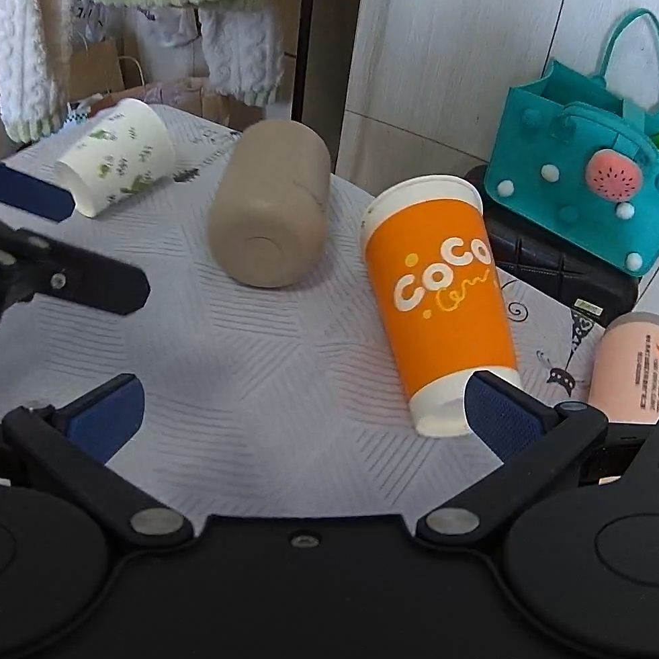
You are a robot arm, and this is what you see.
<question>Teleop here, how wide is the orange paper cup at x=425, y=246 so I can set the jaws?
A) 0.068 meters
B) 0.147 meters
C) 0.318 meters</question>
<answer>A</answer>
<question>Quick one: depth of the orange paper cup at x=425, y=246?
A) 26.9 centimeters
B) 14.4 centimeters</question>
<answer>A</answer>
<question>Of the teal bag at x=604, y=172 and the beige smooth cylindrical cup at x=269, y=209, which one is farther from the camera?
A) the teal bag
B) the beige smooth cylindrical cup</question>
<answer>A</answer>
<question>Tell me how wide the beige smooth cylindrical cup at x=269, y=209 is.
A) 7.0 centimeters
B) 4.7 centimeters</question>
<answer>A</answer>
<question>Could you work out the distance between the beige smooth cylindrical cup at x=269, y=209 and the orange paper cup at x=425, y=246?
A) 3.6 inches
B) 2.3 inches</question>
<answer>A</answer>
